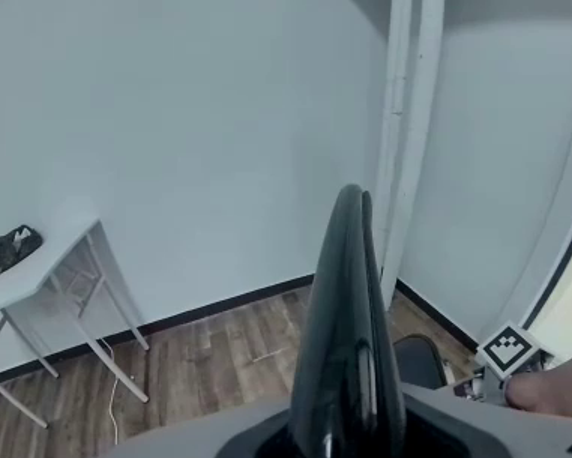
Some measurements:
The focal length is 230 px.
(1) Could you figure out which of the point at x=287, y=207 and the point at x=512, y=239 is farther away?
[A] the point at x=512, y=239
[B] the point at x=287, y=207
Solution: [B]
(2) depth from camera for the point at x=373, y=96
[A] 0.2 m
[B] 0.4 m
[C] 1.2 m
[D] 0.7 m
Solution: [C]
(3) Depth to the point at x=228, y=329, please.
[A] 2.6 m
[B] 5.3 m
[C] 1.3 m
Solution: [C]
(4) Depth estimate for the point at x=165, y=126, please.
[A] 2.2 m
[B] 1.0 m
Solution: [B]
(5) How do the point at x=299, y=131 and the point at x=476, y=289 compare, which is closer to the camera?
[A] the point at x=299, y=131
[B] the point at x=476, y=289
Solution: [B]
